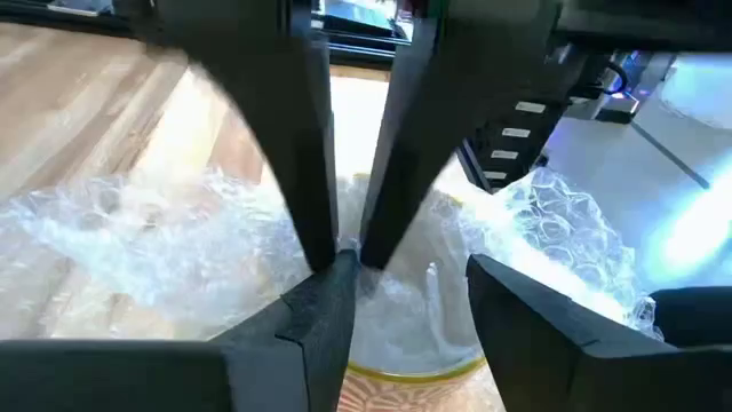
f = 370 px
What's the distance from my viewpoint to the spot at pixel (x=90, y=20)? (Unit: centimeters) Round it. 35 cm
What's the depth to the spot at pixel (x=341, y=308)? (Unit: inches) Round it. 3 in
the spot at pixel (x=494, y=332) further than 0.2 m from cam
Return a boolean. False
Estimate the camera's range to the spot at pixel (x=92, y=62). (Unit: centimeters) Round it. 31 cm
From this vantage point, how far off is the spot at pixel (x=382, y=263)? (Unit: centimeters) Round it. 12 cm
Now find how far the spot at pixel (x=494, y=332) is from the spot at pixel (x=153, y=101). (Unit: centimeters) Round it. 31 cm
